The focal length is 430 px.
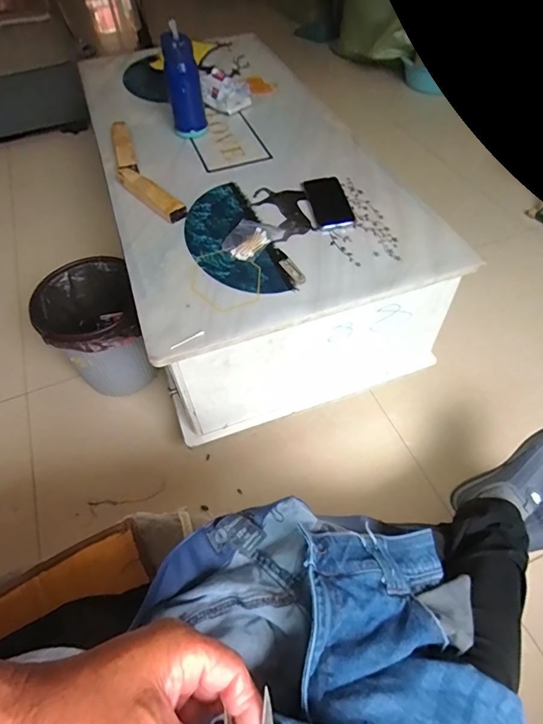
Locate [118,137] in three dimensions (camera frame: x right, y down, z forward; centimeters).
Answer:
(-37.1, -54.6, 104.4)

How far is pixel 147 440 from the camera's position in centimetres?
101.6

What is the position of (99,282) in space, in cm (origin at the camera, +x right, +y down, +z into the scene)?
(-41.4, -19.2, 103.5)

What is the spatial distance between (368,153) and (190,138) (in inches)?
17.28

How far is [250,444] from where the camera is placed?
3.325 ft

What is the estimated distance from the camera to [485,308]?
49.21 inches

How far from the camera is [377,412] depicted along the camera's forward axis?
3.431 ft

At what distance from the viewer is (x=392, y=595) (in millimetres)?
417

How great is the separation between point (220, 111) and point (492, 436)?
1075 mm

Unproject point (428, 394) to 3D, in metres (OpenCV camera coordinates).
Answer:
(0.401, 0.084, 1.094)

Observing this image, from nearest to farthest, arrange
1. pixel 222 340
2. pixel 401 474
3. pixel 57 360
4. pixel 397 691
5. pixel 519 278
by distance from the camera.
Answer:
pixel 397 691 → pixel 222 340 → pixel 401 474 → pixel 57 360 → pixel 519 278

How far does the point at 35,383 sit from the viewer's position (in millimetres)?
1112

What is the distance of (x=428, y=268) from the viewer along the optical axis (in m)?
0.764

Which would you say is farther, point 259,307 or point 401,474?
point 401,474

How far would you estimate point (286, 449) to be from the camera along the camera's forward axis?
1023 millimetres

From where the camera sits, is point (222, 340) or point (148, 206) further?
point (148, 206)

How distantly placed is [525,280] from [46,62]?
193.4 cm

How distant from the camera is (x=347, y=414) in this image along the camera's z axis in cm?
104.7

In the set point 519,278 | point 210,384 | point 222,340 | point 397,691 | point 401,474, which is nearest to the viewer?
point 397,691

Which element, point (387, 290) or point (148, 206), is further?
point (148, 206)

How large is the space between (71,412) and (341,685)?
0.929 m

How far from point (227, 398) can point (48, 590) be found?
44.2 cm

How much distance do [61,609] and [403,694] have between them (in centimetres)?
32.2
